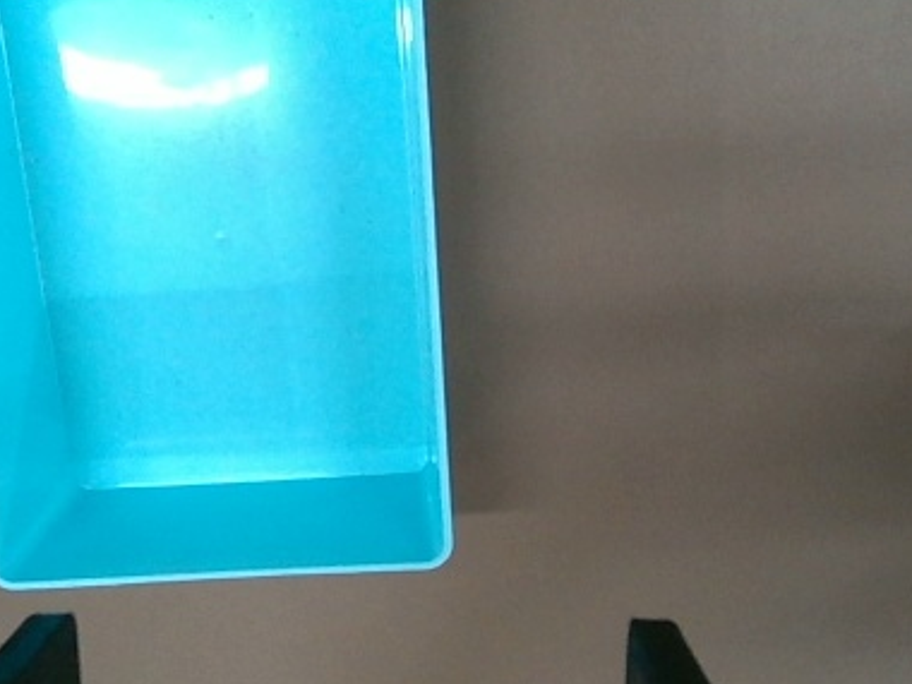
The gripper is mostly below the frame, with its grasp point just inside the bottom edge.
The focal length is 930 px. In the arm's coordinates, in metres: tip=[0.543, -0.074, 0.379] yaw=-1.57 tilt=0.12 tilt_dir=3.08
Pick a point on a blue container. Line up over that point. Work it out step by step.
Blue container: pixel (166, 106)
Spot straight below the gripper: (397, 290)
Gap right in the image ≈ -0.126 m
Gap up in the image ≈ 0.106 m
Image right, in the arm's axes = (cos(yaw), sin(yaw)) = (cos(-1.57), sin(-1.57)) = (0.001, -1.000)
Image up, in the arm's axes = (-sin(yaw), cos(yaw)) = (1.000, 0.001)
Move = gap right × image right + gap up × image up = -0.126 × (0.001, -1.000) + 0.106 × (1.000, 0.001) = (0.106, 0.126) m
Goal = tip + move = (0.543, -0.074) + (0.106, 0.126) = (0.649, 0.052) m
Length of the move = √(0.106² + 0.126²) = 0.165 m
Lined up to begin with (within 0.02 m)? 0.165 ≥ 0.02, so no
